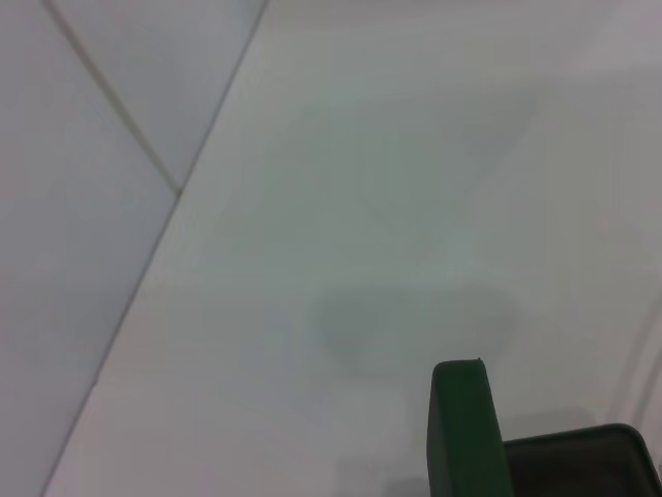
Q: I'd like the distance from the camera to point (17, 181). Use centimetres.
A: Its depth is about 32.1 cm.
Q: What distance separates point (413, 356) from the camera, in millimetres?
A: Estimated at 343 mm.
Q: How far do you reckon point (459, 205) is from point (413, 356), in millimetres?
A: ~105 mm
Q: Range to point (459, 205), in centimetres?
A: Approximately 39.1 cm.
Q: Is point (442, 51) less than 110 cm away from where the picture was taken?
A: yes
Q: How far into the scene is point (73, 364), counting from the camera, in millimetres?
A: About 363 mm.
